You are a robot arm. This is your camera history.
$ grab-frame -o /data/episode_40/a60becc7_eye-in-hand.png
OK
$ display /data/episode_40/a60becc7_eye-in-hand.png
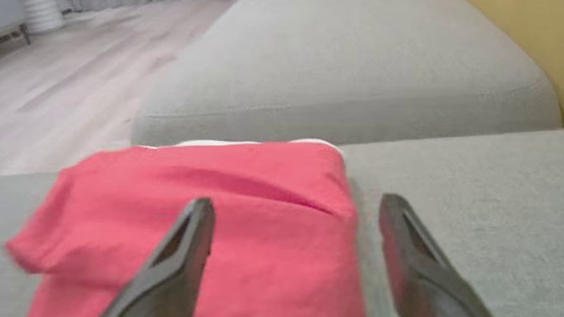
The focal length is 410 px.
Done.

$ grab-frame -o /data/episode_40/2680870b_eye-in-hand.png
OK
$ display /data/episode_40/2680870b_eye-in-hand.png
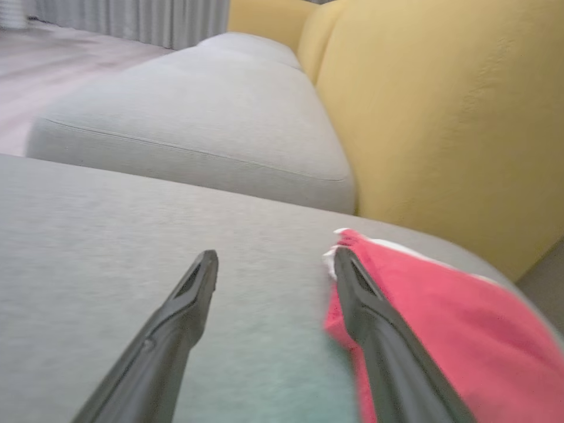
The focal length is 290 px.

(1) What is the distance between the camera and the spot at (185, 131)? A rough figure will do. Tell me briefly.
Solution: Somewhere near 47 cm.
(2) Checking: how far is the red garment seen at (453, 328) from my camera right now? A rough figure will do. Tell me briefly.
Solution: It's 15 cm away.
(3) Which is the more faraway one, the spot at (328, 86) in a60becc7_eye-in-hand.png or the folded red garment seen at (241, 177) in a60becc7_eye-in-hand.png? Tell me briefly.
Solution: Farther: the spot at (328, 86) in a60becc7_eye-in-hand.png
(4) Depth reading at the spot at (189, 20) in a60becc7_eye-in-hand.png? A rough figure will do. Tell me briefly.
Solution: That's 267 cm.
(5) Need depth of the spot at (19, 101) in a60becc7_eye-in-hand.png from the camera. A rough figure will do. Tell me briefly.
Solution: The camera is 175 cm from the spot at (19, 101) in a60becc7_eye-in-hand.png.
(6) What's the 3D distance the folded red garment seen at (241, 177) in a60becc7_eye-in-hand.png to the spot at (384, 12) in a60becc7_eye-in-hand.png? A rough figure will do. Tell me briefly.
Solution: It's about 63 cm.
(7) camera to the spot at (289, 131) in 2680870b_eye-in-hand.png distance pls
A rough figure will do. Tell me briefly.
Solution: It's 58 cm away.
